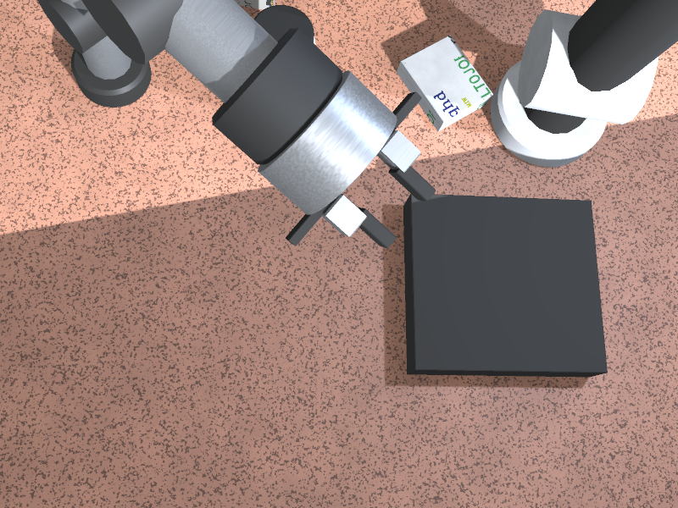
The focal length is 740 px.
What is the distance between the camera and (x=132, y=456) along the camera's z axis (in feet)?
2.324

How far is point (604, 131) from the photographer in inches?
33.82

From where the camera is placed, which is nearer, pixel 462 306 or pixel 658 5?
pixel 658 5

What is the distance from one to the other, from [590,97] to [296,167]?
0.420 metres

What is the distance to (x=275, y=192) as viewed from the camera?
0.795 meters

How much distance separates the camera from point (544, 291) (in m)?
0.753

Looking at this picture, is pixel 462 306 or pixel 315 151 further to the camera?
pixel 462 306

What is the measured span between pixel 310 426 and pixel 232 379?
0.090 metres

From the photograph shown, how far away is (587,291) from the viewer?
29.84 inches

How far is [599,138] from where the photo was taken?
2.692 feet

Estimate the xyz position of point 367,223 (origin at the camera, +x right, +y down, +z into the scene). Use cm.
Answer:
(1.7, -1.9, 44.5)

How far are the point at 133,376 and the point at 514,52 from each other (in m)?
0.563

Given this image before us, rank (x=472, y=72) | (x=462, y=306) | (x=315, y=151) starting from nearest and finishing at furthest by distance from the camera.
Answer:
1. (x=315, y=151)
2. (x=462, y=306)
3. (x=472, y=72)

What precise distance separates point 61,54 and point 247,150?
1.612 feet

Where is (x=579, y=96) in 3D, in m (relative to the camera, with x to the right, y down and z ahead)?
(0.232, -0.152, 0.717)

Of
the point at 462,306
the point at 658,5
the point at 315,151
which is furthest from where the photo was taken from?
the point at 462,306

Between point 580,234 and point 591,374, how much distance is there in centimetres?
14.4

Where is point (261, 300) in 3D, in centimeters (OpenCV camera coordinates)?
(-8.0, 4.8, 76.2)

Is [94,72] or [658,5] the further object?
[94,72]

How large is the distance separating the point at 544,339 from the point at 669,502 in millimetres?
212

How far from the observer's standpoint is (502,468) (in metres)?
0.743

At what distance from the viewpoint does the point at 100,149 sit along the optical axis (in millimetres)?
787

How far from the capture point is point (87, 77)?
0.770 meters
